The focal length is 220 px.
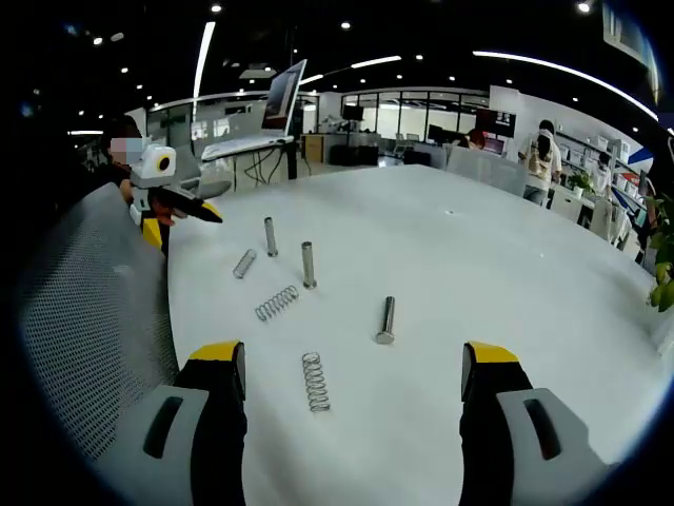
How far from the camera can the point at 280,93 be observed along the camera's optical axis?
0.595 meters

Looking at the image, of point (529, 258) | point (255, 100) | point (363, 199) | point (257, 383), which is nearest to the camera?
point (257, 383)

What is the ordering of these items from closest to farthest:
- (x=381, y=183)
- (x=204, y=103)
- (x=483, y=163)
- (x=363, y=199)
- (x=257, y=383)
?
(x=257, y=383)
(x=363, y=199)
(x=381, y=183)
(x=483, y=163)
(x=204, y=103)

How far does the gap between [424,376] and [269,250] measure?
261 millimetres

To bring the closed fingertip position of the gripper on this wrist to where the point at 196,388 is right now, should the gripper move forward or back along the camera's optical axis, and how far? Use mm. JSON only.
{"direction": "back", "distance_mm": 65}

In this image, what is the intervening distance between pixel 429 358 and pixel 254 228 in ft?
1.189

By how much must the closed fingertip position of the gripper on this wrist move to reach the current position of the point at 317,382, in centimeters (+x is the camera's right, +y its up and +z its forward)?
(-2.7, -4.6, 3.2)

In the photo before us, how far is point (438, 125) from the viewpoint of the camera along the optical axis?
4447 mm

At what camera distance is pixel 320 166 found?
14.455 ft

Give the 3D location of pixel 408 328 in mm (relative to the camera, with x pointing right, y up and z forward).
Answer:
(63, -79, 209)

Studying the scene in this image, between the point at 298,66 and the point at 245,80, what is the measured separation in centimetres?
559.3

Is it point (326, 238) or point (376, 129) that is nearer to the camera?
point (326, 238)

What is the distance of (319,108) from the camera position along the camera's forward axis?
505.8cm

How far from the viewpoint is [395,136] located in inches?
196.04

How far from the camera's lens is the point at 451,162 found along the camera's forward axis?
1.046 metres

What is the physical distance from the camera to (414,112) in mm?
4663

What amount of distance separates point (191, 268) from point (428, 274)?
0.346 meters

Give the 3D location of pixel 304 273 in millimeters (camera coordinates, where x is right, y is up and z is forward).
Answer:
(-48, -28, 256)

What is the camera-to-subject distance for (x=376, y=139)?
4986mm

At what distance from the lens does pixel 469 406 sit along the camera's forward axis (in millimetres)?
64

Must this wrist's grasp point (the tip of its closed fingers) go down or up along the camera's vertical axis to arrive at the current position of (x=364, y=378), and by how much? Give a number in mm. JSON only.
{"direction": "down", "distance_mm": 44}

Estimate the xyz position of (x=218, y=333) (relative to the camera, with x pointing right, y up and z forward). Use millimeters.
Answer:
(-130, -86, 189)

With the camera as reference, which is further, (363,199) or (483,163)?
(483,163)

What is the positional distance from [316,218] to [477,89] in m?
5.483

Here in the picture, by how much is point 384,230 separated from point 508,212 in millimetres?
464

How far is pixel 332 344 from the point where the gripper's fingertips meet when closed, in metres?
0.073

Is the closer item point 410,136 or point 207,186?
point 207,186
